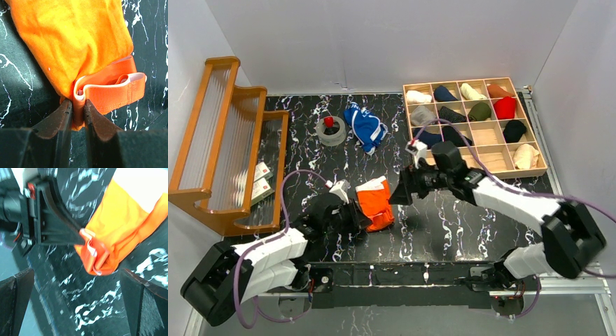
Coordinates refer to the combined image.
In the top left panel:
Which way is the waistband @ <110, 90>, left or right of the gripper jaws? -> right
